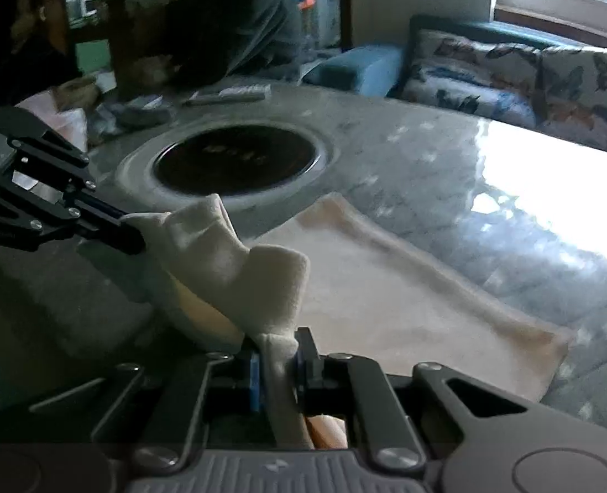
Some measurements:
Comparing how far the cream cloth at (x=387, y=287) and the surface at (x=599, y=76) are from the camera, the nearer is the cream cloth at (x=387, y=287).
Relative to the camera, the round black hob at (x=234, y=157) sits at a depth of 584 mm.
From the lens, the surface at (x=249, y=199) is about 486 mm away.
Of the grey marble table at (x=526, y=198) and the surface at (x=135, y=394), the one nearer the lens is the surface at (x=135, y=394).
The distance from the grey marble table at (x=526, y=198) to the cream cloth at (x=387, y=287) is 267 mm.
